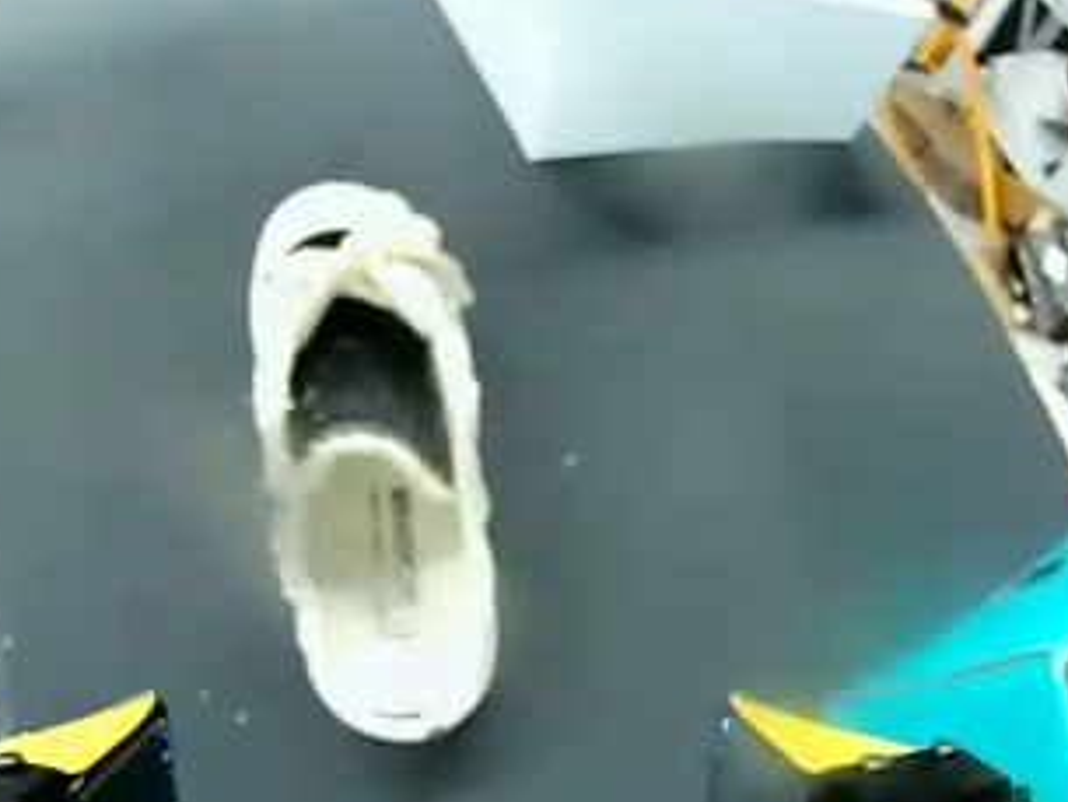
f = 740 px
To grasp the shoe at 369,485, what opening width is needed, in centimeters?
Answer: Approximately 7.8 cm.
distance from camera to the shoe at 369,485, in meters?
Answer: It's 0.307 m away.
